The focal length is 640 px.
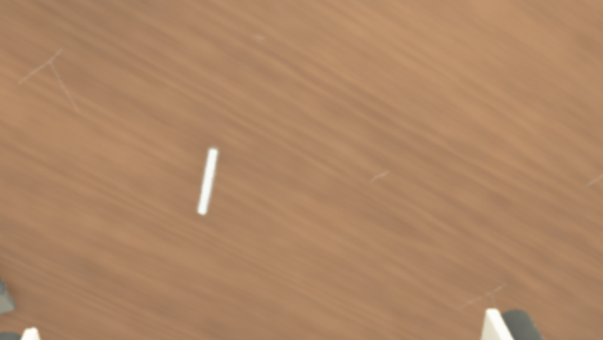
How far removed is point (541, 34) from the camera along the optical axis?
256 millimetres

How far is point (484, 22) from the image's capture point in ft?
0.832

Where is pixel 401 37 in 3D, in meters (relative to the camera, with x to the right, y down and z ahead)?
(0.039, -0.052, 0.255)

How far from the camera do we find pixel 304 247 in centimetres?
30.0

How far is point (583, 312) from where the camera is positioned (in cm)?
32.3

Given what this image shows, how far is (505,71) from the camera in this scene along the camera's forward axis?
10.35 inches

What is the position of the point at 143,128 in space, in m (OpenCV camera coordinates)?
(-0.067, -0.018, 0.270)

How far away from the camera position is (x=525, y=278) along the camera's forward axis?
0.312m

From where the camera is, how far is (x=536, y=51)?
0.851ft

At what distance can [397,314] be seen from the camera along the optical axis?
0.320 meters

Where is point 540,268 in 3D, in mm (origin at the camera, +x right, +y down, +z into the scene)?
(114, 48, 309)

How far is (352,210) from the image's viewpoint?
0.291m
